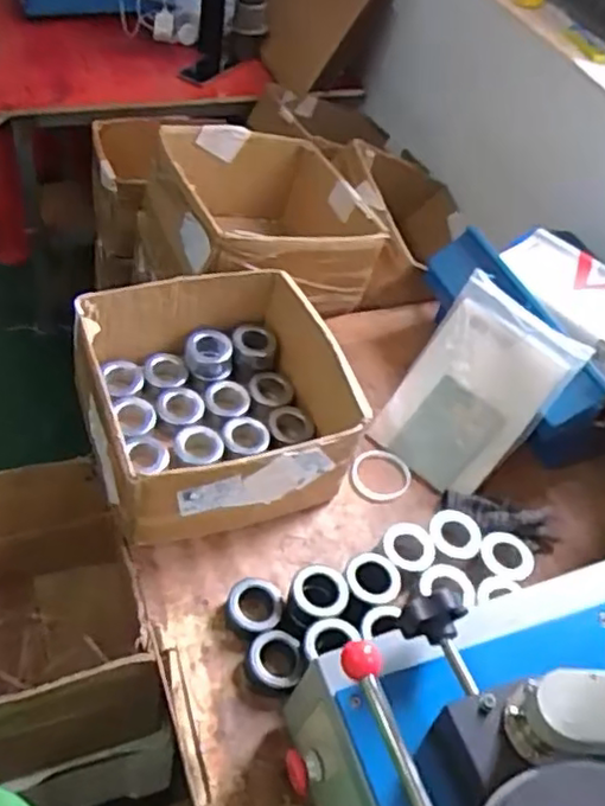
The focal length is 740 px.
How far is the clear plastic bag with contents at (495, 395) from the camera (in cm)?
105.7
